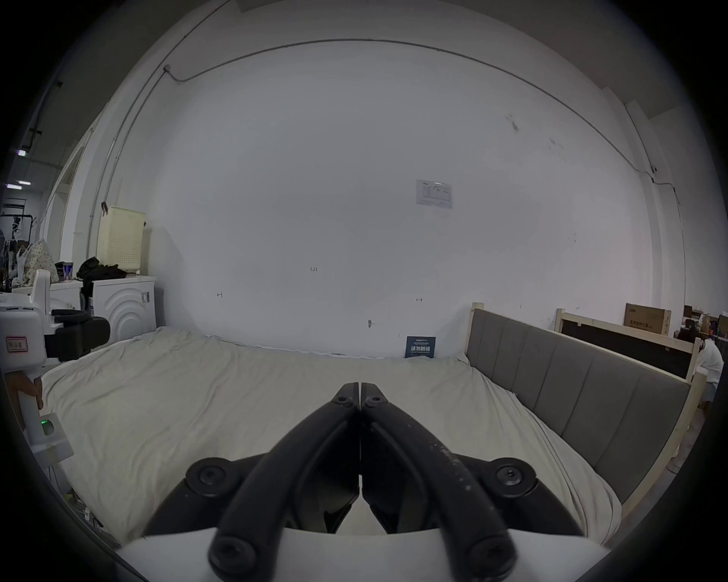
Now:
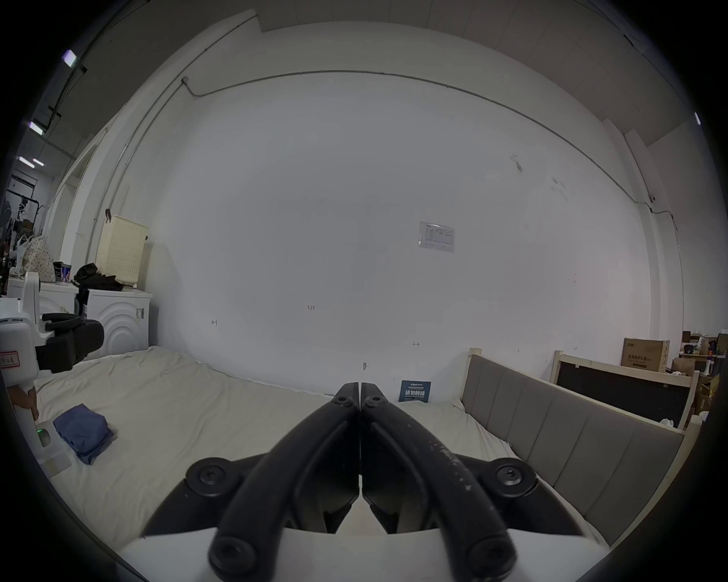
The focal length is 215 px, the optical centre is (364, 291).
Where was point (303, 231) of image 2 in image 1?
[301, 195]
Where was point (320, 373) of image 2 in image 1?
[326, 334]
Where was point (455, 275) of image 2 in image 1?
[454, 231]
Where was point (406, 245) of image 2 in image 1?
[404, 203]
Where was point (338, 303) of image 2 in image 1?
[339, 263]
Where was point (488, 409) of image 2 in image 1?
[493, 361]
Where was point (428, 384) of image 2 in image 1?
[432, 340]
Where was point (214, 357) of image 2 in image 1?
[222, 329]
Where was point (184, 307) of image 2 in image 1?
[189, 284]
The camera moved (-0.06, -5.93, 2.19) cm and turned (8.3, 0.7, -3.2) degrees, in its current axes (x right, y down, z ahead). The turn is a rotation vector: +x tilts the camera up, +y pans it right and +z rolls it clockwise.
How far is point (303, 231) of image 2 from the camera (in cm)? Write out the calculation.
Match in image 1: (301, 195)
Lens distortion: too large to triangulate
Depth: about 120.4 cm
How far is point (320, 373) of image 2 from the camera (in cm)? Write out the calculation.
Match in image 1: (326, 334)
Lens distortion: small
With the camera's turn undone = (326, 334) rotated by (-8.3, -0.7, 3.2) degrees = (318, 365)
Disparity in y = 365 - 373 = -8 px, too small to triangulate
Depth: about 114.4 cm
